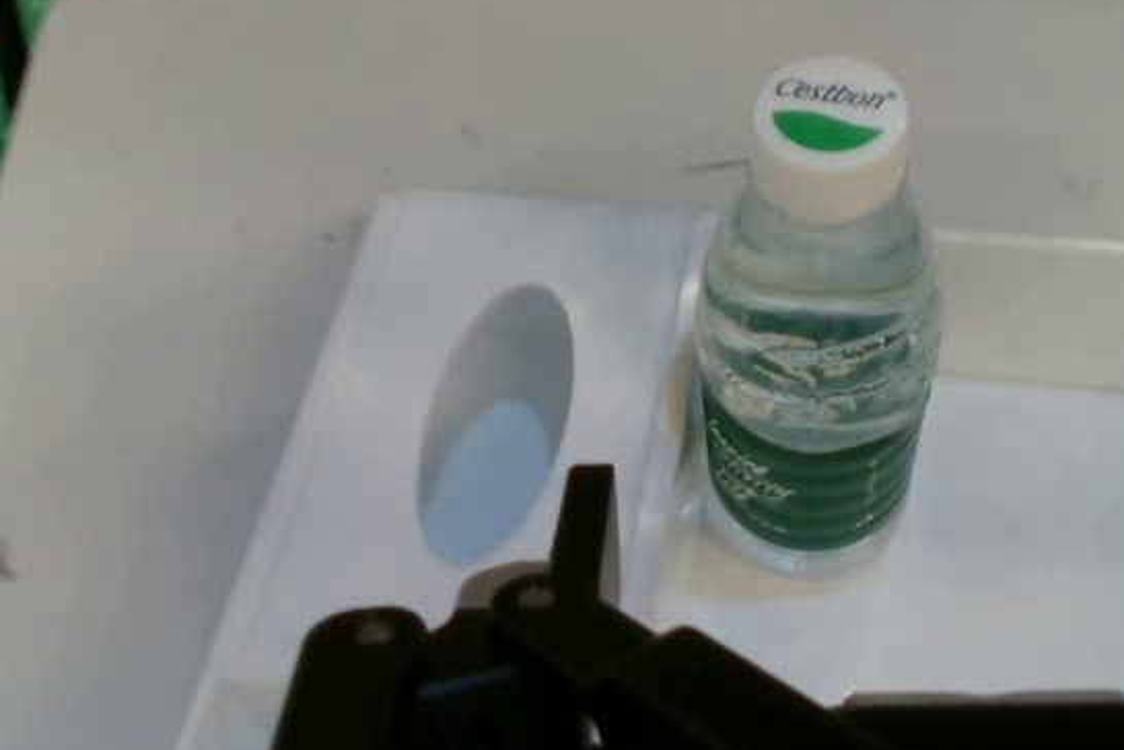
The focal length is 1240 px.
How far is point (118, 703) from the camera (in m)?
0.390
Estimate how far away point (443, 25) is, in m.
0.554
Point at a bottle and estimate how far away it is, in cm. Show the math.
Pixel: (820, 297)
Endpoints: (696, 317), (939, 317)
Size in the image = 939 - 696 = 243 px
Physical size ≈ 5.7 cm
Depth = focal length · physical size / size in the image = 1240 · 5.7 / 243 = 29.1 cm
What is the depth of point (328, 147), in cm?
51.8
